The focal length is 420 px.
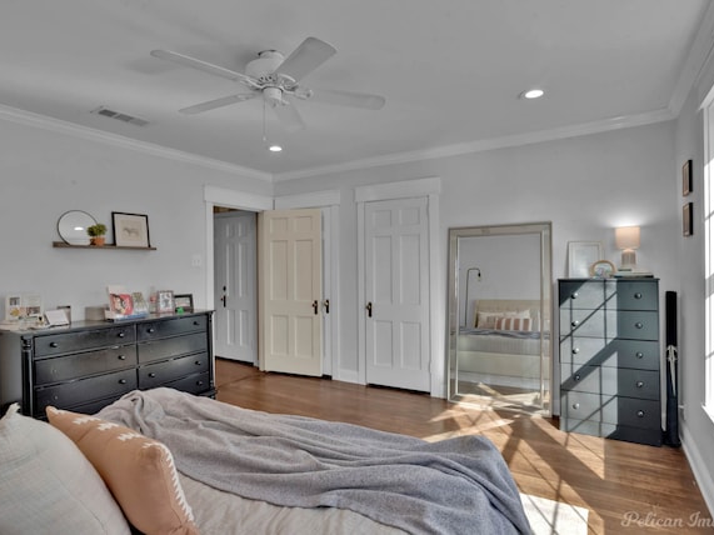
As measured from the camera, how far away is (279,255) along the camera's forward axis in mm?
5395

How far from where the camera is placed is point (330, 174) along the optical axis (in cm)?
510

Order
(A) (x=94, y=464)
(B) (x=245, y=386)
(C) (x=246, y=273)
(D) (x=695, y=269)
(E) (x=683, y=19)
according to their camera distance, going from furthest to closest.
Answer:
(C) (x=246, y=273), (B) (x=245, y=386), (D) (x=695, y=269), (E) (x=683, y=19), (A) (x=94, y=464)

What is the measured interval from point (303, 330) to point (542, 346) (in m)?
2.76

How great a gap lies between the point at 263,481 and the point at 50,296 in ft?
9.55

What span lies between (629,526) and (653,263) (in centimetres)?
213

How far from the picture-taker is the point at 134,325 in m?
3.51

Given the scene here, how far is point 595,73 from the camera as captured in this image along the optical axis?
2.69 metres

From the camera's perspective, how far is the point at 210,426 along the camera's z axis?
1989mm

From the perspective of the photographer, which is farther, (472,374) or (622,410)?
(472,374)

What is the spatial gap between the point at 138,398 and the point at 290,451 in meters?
1.00

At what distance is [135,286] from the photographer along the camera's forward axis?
399 cm

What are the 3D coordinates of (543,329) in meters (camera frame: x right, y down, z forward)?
(1.73, 0.58, 3.86)

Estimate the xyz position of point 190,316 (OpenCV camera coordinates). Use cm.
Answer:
(-158, 47, 396)

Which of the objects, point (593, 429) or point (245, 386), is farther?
point (245, 386)

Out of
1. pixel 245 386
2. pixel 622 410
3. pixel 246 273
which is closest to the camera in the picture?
pixel 622 410

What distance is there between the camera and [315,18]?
6.77 feet

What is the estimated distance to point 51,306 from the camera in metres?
3.40

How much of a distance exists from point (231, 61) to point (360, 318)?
3130mm

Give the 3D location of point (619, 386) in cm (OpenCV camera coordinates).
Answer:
(204, 93, 321)

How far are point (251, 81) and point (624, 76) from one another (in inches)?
94.5

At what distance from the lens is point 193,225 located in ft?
14.8
